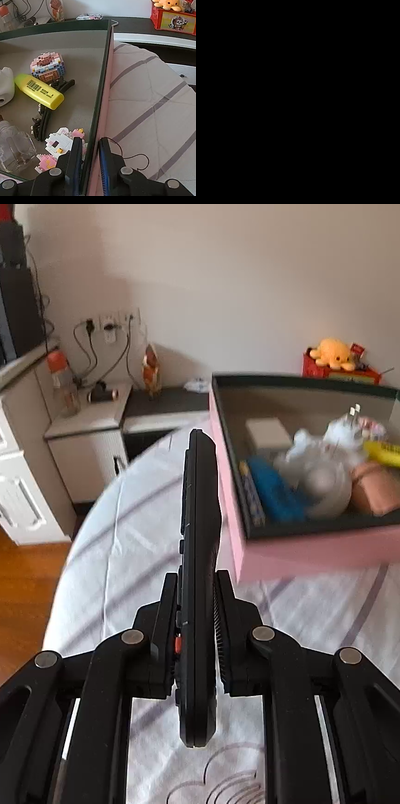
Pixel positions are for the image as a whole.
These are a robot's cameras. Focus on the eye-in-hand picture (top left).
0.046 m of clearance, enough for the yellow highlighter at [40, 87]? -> Yes.
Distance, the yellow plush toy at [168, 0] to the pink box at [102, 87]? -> Roughly 95.3 cm.
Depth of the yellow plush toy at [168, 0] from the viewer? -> Roughly 69.1 cm.
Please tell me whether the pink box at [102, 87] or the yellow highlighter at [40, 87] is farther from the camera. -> The yellow highlighter.
